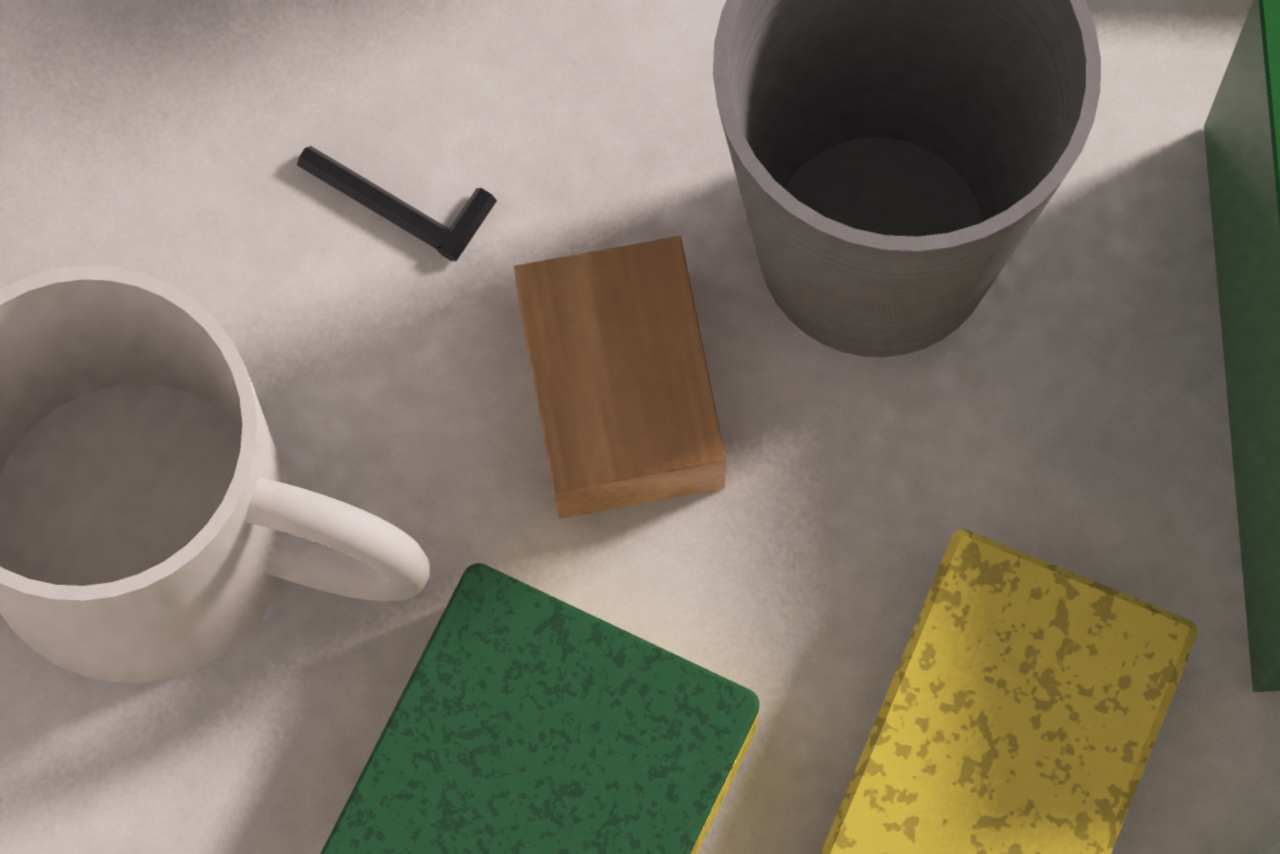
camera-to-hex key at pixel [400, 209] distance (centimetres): 87.4
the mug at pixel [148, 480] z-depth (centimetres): 85.8
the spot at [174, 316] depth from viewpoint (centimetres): 80.0
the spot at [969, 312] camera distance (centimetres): 85.8
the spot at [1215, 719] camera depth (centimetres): 84.6
